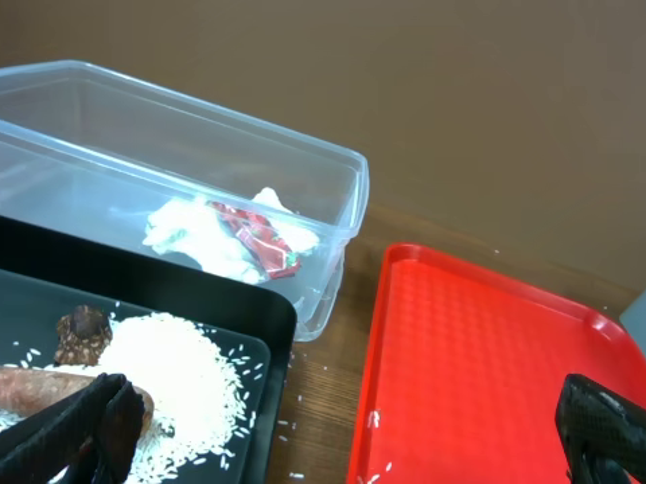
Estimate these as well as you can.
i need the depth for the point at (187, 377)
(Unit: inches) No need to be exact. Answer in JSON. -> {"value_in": 11}
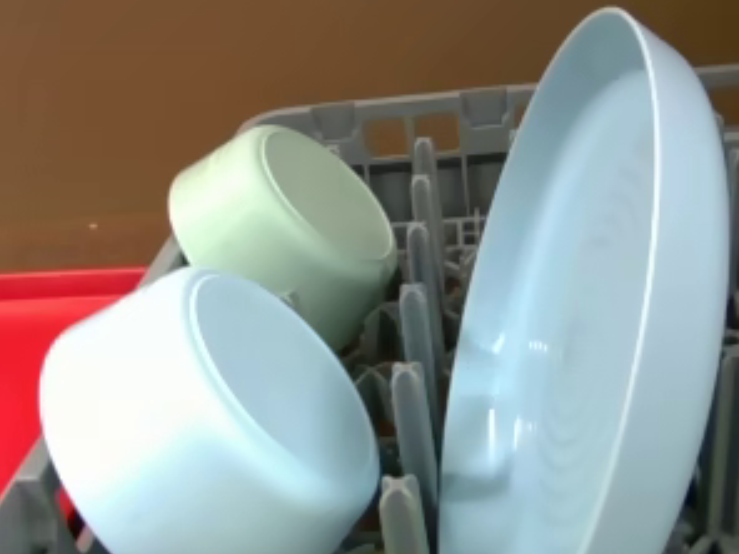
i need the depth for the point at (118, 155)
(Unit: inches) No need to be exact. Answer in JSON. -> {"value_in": 25}
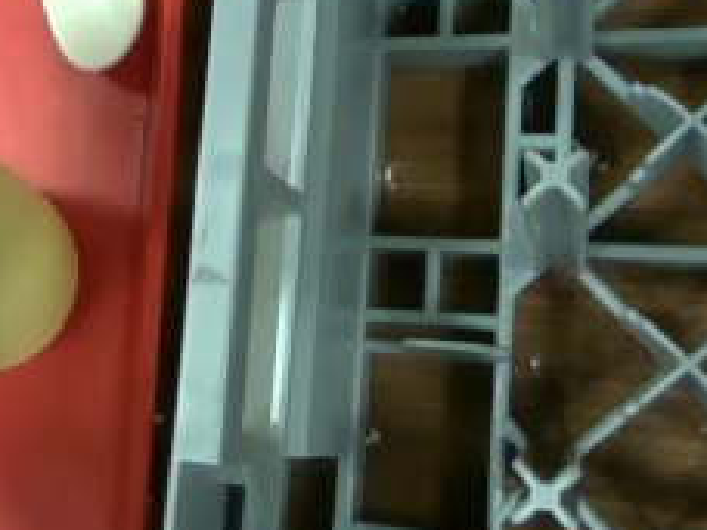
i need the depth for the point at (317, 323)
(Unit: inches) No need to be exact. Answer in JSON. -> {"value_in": 9}
